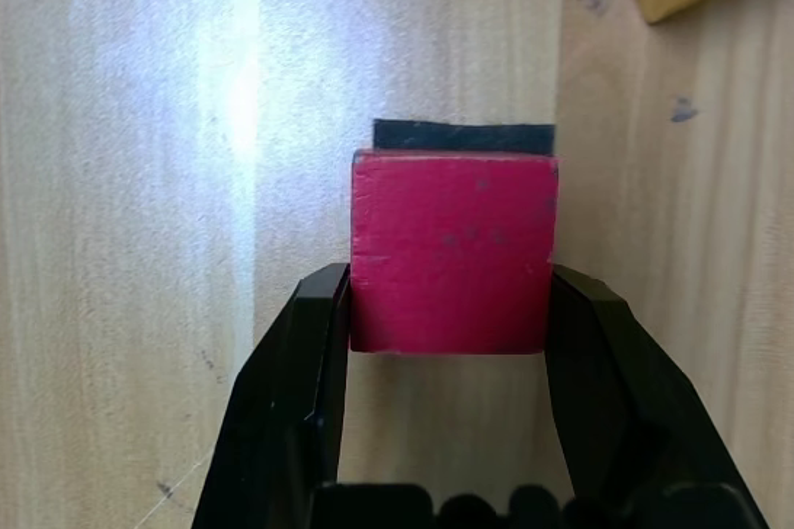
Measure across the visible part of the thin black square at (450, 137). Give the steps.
Real size ~ 4.8 cm
Endpoints: (372, 135), (554, 140)
Size in the image = sqrt((554 - 372)**2 + (140 - 135)**2) = 182 px
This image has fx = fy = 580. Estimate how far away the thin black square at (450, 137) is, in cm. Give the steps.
Depth = focal length * real size / size in the image = 580 * 4.8 / 182 = 15.3 cm
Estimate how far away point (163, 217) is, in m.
0.155
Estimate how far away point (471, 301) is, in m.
0.117
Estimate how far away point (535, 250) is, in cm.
11.5
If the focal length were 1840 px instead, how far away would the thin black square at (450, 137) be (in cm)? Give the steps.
Depth = focal length * real size / size in the image = 1840 * 4.8 / 182 = 48.5 cm
